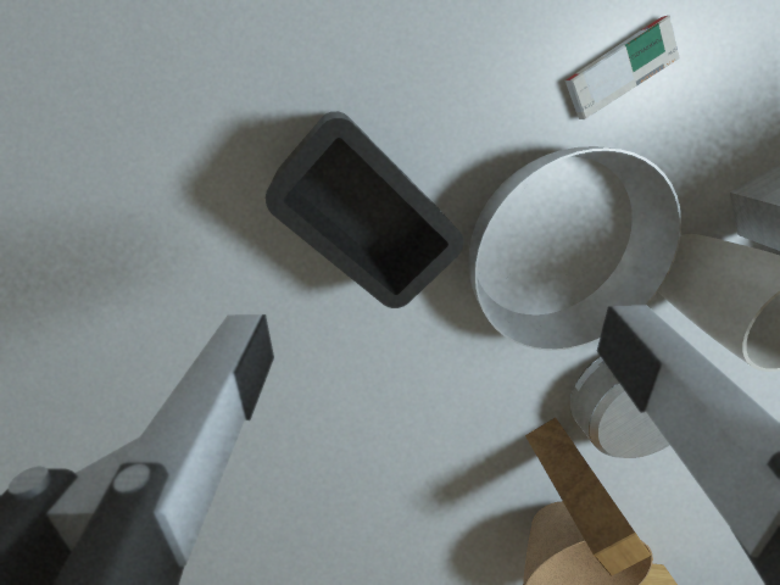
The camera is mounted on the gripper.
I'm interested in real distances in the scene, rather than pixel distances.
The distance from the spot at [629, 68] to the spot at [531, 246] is 4.1 inches.
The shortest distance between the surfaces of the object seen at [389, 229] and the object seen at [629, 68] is 3.5 inches.
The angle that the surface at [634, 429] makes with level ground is 0°.
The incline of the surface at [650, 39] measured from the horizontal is 1°.
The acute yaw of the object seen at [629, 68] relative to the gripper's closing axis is 30°.
